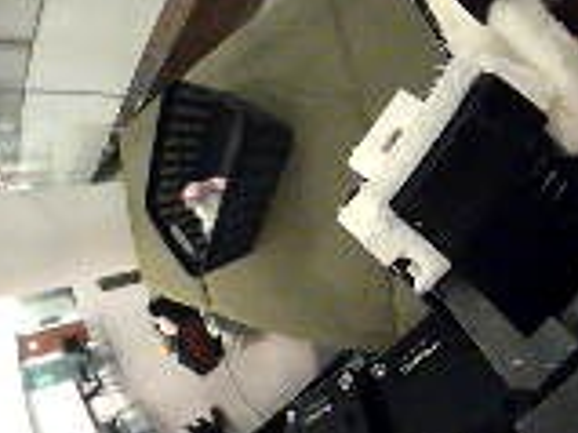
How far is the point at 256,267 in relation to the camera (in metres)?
0.640

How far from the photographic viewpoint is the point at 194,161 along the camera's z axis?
27.60 inches

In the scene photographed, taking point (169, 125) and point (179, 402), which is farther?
point (179, 402)

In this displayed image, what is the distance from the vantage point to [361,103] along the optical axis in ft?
1.391

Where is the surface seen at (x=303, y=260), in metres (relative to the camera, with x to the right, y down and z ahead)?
(0.029, 0.088, 0.548)

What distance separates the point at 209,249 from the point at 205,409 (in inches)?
93.91

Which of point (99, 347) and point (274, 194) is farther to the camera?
point (99, 347)

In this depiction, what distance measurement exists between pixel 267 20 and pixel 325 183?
1.274 ft

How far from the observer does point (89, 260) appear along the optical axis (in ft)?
3.854

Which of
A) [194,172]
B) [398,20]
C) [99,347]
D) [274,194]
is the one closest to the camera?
[398,20]

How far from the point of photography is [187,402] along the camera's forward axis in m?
2.368

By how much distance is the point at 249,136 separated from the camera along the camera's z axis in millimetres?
399

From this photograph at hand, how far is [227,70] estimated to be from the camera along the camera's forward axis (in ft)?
2.000

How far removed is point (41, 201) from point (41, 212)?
2.24 inches

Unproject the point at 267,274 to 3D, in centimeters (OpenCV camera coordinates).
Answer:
(-4.9, 13.3, 62.0)

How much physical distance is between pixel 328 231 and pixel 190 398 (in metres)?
2.669

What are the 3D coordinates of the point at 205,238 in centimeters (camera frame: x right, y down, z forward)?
(-20.5, 5.6, 65.7)

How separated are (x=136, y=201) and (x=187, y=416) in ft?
8.722

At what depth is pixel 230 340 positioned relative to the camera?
159.9 centimetres

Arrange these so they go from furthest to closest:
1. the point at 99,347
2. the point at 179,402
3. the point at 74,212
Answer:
the point at 99,347 → the point at 179,402 → the point at 74,212

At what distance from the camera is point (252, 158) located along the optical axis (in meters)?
0.435

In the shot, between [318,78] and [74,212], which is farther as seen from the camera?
[74,212]

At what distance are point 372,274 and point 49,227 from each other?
54.91 inches
